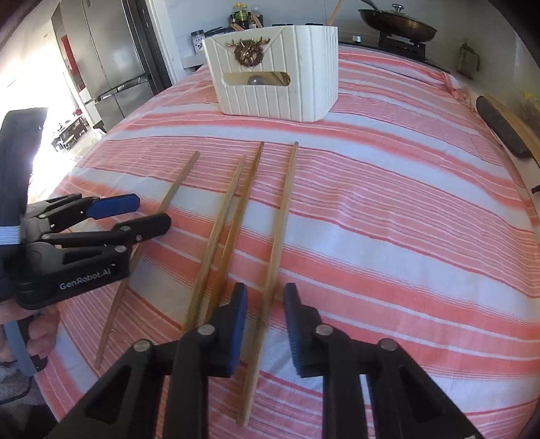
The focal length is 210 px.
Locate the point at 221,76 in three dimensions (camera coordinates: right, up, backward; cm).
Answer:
(-6.2, 19.0, -23.1)

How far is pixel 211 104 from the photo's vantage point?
0.319 m

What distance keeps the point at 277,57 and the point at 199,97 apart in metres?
0.237

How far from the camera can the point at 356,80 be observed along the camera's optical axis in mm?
344

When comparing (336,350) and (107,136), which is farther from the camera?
(107,136)

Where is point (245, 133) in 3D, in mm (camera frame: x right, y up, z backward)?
(-28, 103, -238)

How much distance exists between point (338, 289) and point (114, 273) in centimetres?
13.3

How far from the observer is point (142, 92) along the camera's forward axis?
783mm

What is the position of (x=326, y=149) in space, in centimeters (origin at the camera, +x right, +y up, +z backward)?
(5.7, 7.1, -20.1)

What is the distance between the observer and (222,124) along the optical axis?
262 mm

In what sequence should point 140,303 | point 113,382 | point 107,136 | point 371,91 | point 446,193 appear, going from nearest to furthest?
point 113,382
point 140,303
point 446,193
point 371,91
point 107,136

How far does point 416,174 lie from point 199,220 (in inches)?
8.07

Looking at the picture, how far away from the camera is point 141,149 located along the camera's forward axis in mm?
265

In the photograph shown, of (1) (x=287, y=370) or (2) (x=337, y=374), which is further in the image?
(1) (x=287, y=370)

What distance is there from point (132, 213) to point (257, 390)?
0.623ft

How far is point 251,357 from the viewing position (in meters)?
0.099

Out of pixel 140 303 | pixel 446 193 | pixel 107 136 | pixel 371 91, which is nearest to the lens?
pixel 140 303

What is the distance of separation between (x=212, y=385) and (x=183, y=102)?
44.3 centimetres

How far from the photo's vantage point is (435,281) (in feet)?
0.362

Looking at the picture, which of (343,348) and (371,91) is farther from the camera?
(371,91)

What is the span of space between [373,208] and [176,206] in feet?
0.545

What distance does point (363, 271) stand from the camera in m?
0.124

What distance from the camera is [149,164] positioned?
0.761 feet
